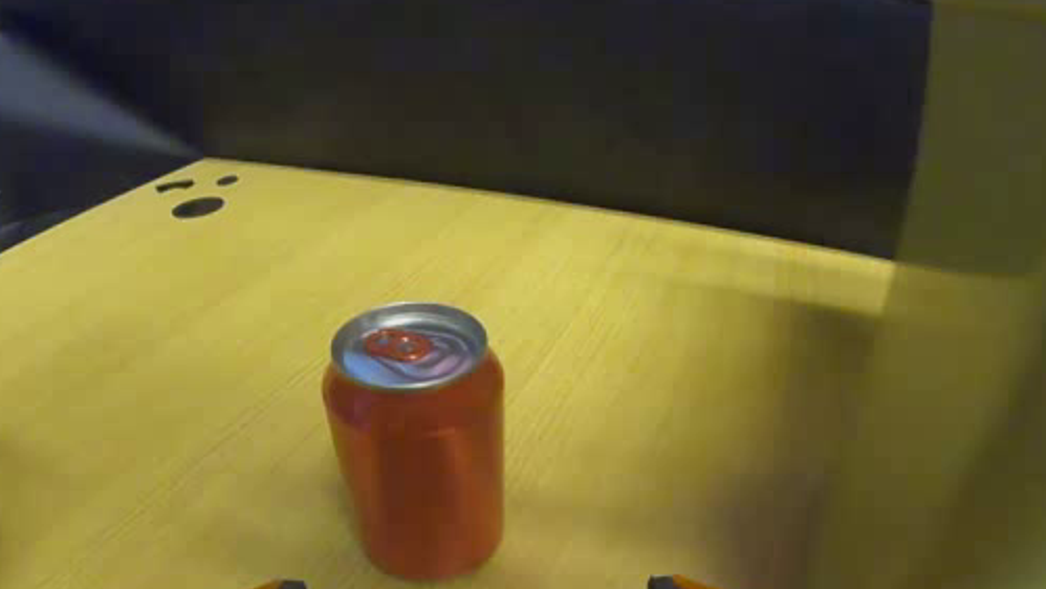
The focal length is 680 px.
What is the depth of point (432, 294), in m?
0.48
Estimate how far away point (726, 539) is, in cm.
27.1
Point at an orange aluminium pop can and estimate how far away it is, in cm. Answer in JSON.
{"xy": [411, 380], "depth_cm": 20.3}
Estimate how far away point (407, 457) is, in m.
0.22
